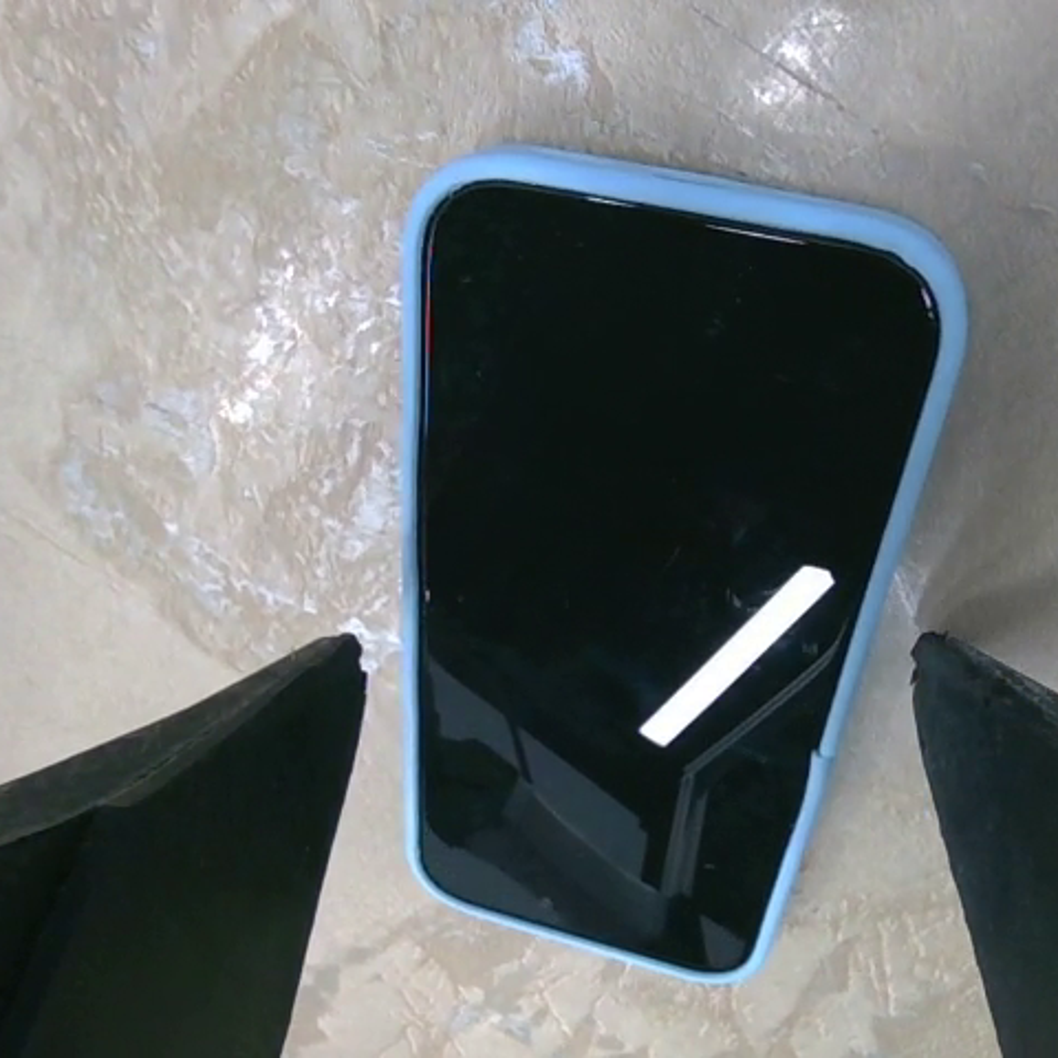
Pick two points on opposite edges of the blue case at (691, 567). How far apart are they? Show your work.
Physical size ~ 7.4 cm
Edge pixels: (401, 483), (875, 621)
Size in pixels = sqrt((875 - 401)**2 + (621 - 483)**2) = 494 px
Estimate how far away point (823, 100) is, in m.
0.119
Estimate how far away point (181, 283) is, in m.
0.156
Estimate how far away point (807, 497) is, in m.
0.133
